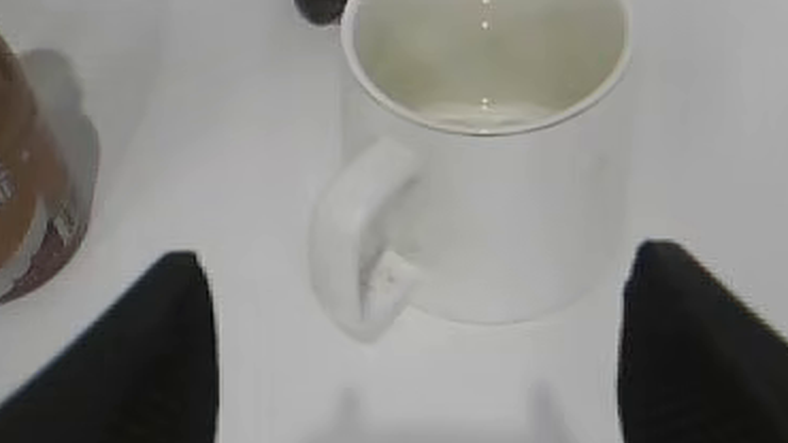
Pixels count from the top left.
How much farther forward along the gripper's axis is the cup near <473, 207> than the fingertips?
0.13 metres
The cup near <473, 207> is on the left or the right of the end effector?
right
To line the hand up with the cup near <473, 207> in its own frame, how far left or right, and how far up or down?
right 0.02 metres; down 0.06 metres
